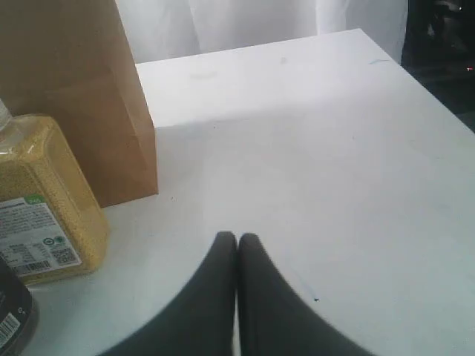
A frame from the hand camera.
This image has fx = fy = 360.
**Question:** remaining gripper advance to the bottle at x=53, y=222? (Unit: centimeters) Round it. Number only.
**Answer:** 14

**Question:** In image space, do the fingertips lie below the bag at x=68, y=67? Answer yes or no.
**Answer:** yes

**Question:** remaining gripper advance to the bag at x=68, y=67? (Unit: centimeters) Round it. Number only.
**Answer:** 20

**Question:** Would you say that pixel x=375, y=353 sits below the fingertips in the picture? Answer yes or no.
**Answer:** yes

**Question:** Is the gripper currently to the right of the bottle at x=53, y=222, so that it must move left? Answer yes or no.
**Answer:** yes

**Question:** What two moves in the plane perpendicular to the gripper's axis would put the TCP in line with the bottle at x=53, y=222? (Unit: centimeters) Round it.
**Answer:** left by 14 and down by 7

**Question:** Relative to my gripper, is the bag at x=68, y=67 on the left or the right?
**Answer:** left

